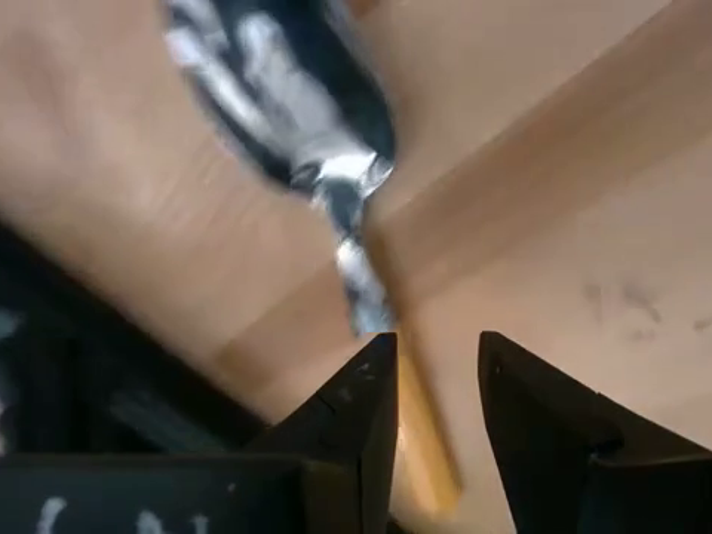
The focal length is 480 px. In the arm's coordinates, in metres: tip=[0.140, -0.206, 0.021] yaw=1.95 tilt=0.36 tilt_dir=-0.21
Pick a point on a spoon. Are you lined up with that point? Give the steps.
Spoon: at (266, 54)
Spot straight below the gripper: (448, 283)
Offset right in the picture ~ -0.041 m
Offset up in the picture ~ 0.057 m
Picture right, in the arm's axes = (cos(yaw), sin(yaw)) = (cos(1.95), sin(1.95)) = (-0.370, 0.929)
Picture up, in the arm's axes = (-sin(yaw), cos(yaw)) = (-0.929, -0.370)
Move = offset right * picture right + offset up * picture up = -0.041 * (-0.370, 0.929) + 0.057 * (-0.929, -0.370) = (-0.038, -0.059) m
New position = tip + move = (0.140, -0.206) + (-0.038, -0.059) = (0.102, -0.265) m
Length of the move = sqrt((-0.038)**2 + (-0.059)**2) = 0.070 m
Lined up (within 0.02 m)? 0.070 >= 0.02, so no
